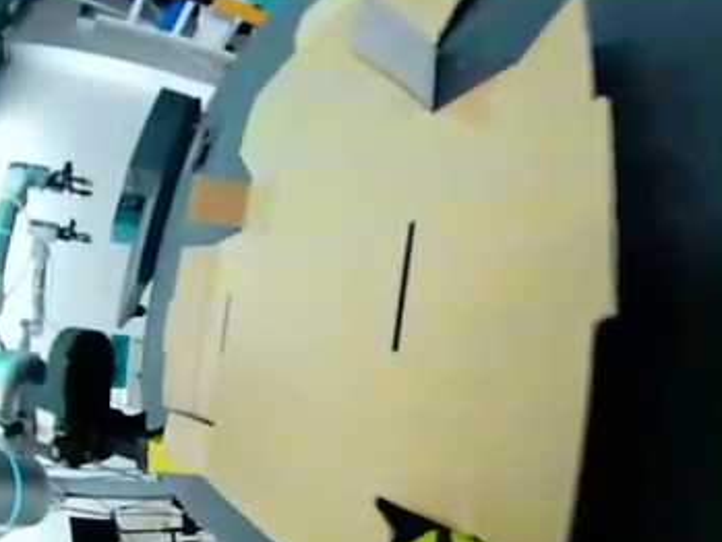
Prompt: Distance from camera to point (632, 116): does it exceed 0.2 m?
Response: No

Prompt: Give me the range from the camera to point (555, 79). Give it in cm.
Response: 10.7 cm

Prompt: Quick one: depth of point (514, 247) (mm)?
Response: 107 mm

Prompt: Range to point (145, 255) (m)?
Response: 1.241 m

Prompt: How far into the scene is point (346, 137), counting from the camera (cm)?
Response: 21.1 cm

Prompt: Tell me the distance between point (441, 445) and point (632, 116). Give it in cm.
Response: 10.2 cm

